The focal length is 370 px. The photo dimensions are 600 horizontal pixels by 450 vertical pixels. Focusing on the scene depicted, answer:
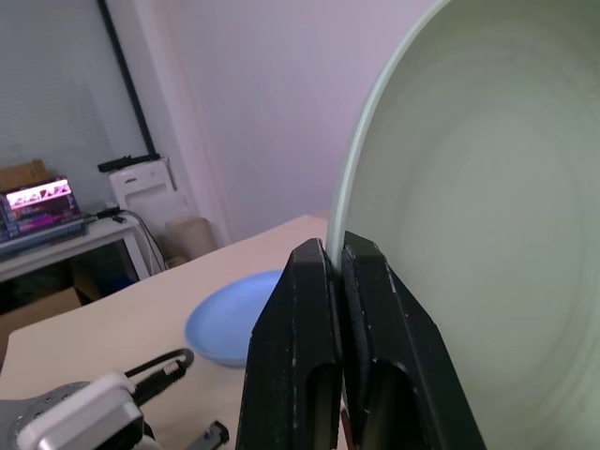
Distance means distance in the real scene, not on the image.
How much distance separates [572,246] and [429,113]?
0.295 feet

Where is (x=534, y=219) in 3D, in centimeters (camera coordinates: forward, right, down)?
(14.2, 9.3, -0.2)

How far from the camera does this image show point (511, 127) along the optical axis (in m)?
0.14

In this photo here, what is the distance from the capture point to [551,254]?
14.6cm

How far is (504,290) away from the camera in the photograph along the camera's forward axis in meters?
0.14

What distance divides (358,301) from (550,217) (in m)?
0.12

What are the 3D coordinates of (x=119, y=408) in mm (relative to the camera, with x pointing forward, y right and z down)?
(163, -78, 81)

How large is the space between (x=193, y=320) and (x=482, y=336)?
16.06 inches

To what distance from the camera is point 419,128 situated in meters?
0.12

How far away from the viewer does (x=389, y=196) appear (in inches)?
4.39

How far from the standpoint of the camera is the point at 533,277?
0.467 ft

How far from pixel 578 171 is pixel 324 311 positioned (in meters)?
0.14

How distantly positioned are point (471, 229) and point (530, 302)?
0.04 meters

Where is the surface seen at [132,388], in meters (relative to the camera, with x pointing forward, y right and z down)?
(0.176, -0.078, 0.078)

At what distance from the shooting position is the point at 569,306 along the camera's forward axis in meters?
0.15

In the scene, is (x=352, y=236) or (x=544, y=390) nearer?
(x=352, y=236)

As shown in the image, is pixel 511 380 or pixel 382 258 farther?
pixel 511 380

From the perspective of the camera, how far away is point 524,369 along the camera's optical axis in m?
0.14

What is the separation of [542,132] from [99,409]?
21.4 cm

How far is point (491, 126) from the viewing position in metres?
0.13

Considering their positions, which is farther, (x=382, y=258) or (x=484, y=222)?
(x=484, y=222)
